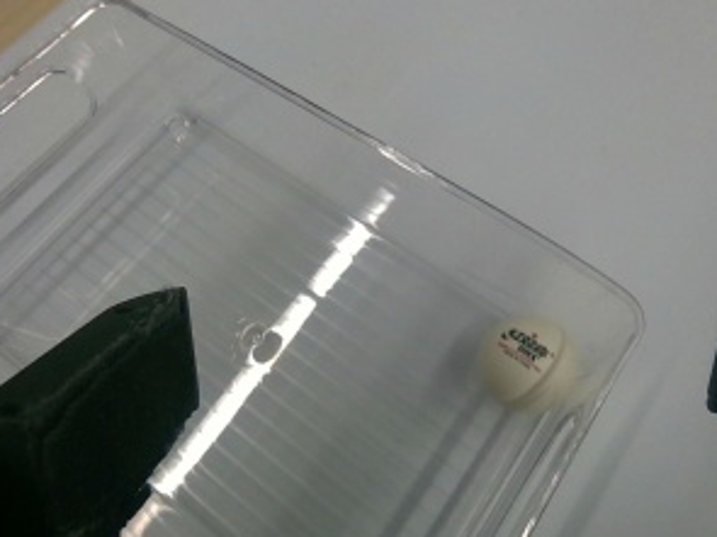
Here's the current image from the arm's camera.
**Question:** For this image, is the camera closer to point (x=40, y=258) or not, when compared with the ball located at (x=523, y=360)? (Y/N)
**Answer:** N

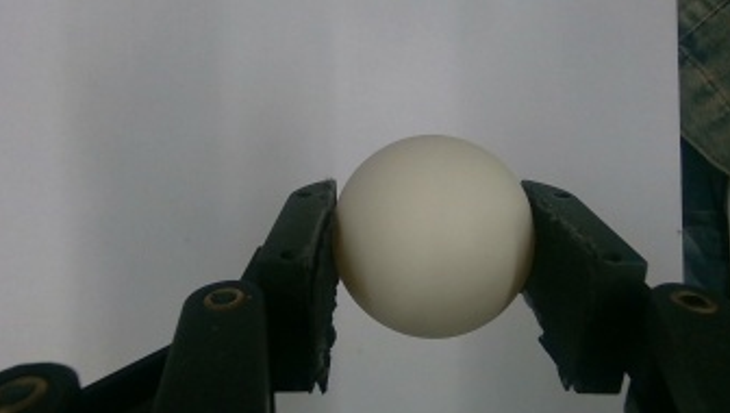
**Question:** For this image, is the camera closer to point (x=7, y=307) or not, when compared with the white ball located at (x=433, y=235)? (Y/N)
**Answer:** N

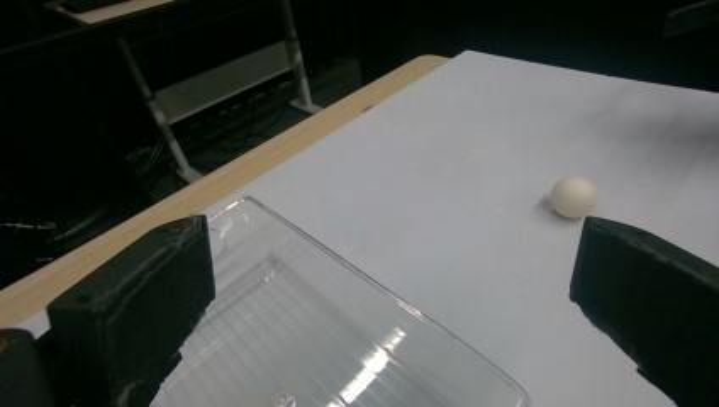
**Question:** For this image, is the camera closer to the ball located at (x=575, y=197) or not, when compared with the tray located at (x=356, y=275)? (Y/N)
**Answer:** N

